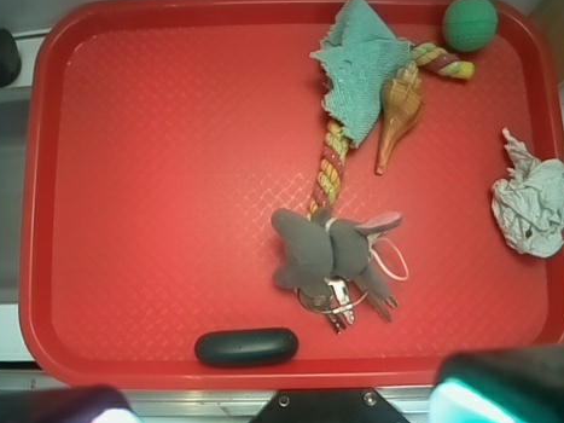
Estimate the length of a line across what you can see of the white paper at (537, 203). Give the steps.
Physical size ≈ 7.3 cm
Edges: (518, 253), (555, 158)
Size in pixels = √((555 − 518)² + (253 − 158)²) = 102 px
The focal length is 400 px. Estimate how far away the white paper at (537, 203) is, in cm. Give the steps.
Depth = focal length × physical size / size in pixels = 400 × 7.3 / 102 = 28.6 cm
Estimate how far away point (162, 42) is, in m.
0.31
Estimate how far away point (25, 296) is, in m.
0.28
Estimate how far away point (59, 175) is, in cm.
30.4
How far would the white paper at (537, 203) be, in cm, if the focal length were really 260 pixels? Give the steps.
Depth = focal length × physical size / size in pixels = 260 × 7.3 / 102 = 18.6 cm
